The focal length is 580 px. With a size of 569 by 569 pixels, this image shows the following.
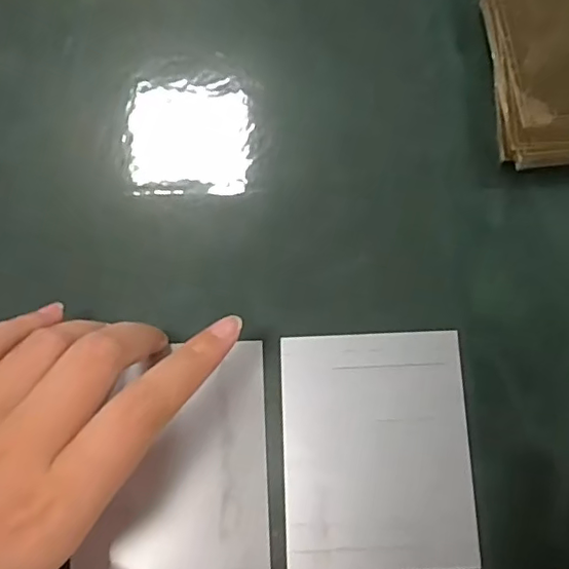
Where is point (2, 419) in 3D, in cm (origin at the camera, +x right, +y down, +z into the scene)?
(-9.0, 4.3, 18.7)

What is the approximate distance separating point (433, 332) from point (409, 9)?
0.171m

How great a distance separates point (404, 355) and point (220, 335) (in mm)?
89

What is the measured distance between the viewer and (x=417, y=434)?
0.248 metres

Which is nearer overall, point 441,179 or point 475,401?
point 475,401

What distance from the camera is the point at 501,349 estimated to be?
0.827ft

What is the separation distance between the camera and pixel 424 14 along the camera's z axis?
302 mm

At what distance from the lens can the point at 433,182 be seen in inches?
10.86

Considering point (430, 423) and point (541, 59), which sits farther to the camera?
point (541, 59)

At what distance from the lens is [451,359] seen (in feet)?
0.832

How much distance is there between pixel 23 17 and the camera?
315 mm

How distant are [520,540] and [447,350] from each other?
0.084 m

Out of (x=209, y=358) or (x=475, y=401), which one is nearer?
(x=209, y=358)

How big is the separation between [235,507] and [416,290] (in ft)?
0.408

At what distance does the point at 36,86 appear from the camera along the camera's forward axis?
30.6 centimetres

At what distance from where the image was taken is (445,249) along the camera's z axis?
0.265 m

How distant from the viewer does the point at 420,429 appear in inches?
9.78

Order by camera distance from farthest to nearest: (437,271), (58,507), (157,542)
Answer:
(437,271)
(157,542)
(58,507)

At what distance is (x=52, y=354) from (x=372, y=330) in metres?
0.134

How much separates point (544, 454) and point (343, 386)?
0.301 feet

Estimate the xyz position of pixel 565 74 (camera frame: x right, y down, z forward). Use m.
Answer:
(0.134, -0.100, 0.272)

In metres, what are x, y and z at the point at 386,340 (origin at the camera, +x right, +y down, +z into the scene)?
(0.047, 0.026, 0.260)

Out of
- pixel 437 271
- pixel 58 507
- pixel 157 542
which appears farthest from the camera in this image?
pixel 437 271
